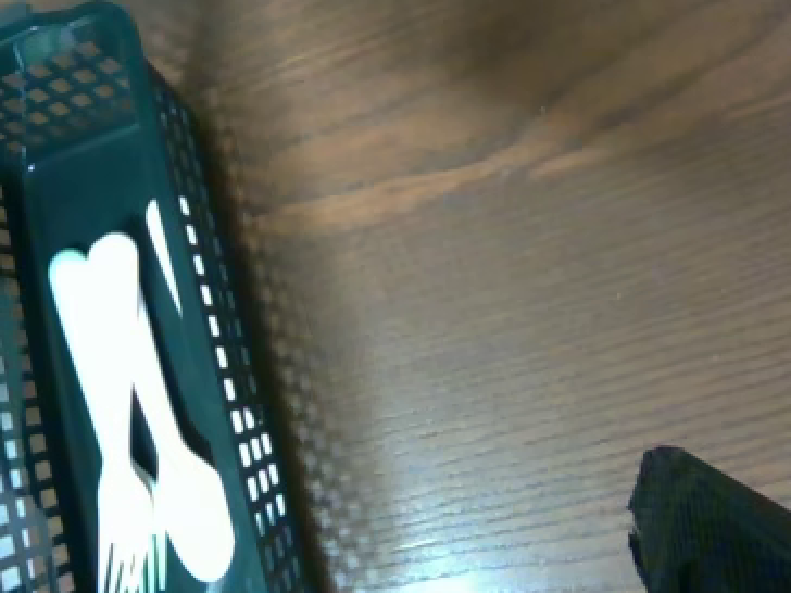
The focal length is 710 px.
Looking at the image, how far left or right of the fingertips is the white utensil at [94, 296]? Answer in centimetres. left: 9.5
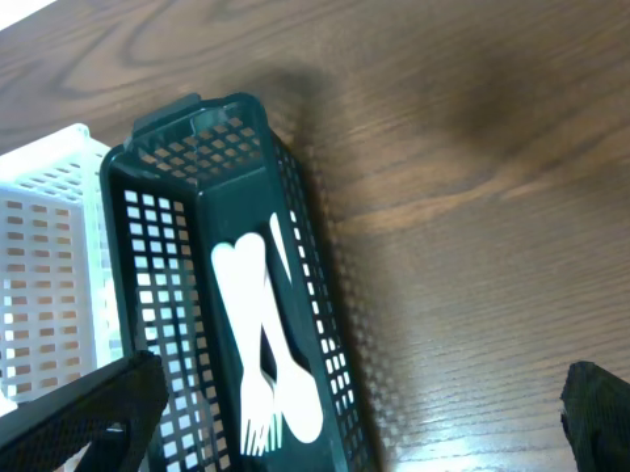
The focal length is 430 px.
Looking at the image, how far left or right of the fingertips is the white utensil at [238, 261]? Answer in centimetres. left: 9.6
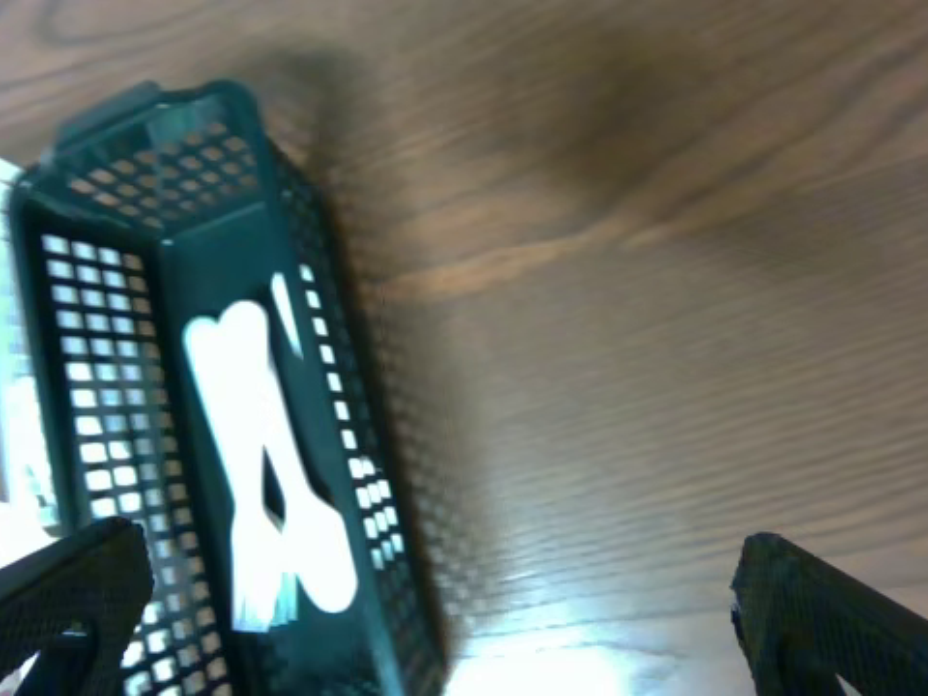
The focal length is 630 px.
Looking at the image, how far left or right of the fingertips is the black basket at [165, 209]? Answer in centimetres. left: 13.9
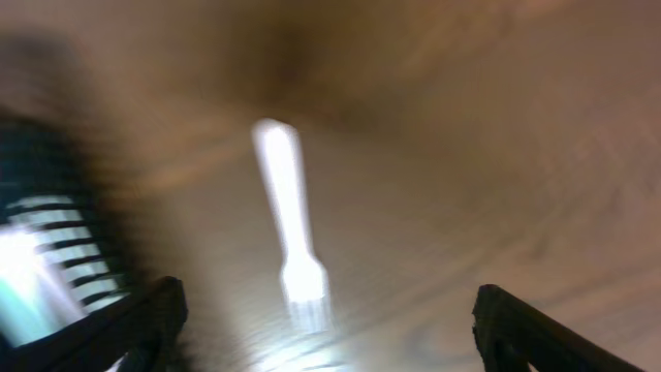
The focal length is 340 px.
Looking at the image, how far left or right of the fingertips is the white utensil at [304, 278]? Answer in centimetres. left: 1.9
